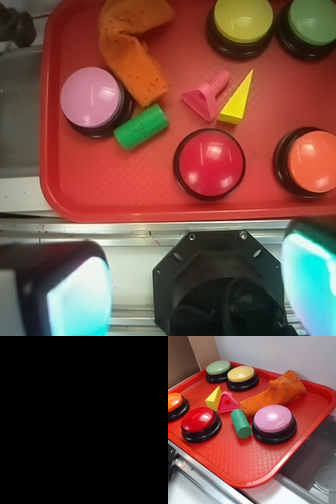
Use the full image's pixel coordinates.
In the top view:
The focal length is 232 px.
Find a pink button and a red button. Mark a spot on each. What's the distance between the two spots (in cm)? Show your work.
Pink button: pixel (92, 99), depth ≈ 25.8 cm
Red button: pixel (209, 163), depth ≈ 25.9 cm
Offset in the image plane ≈ 15.2 cm
Depth offset = 25.9 - 25.8 = 0.1 cm
Straight-line distance = √(offset in the image plane² + depth offset²) = √(15.2² + 0.1²) = 15.2 cm
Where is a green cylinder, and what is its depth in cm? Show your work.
Location: (141, 126)
Opposite edges: (118, 142), (164, 113)
Size in the image = √((164 - 118)² + (142 - 113)²) = 54 px
Actual size ≈ 6.2 cm
Distance from the camera = focal length · actual size / size in the image = 232 · 6.2 / 54 = 26.6 cm
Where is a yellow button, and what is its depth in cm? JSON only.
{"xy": [243, 24], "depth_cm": 26.4}
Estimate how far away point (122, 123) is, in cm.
27.5
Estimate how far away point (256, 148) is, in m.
0.290
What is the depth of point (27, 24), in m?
0.276
